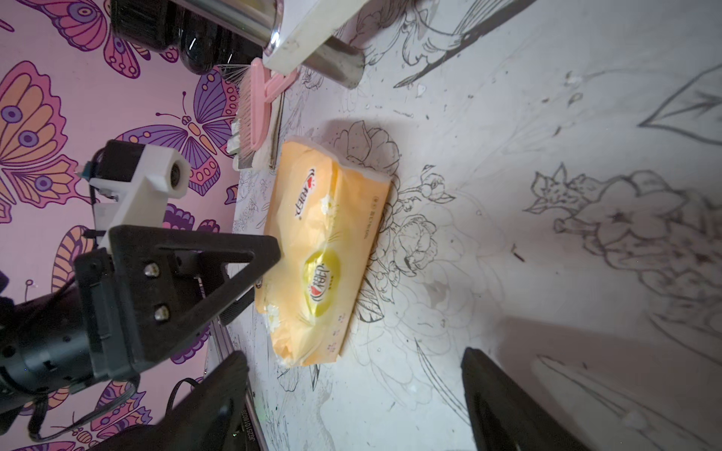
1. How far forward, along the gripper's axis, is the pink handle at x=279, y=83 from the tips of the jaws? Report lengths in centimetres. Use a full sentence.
The remaining forward travel before the fingers are even with the pink handle at x=279, y=83 is 29.0 centimetres.
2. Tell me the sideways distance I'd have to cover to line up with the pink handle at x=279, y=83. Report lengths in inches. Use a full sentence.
The lateral offset of the pink handle at x=279, y=83 from the gripper fingertips is 3.8 inches to the left.
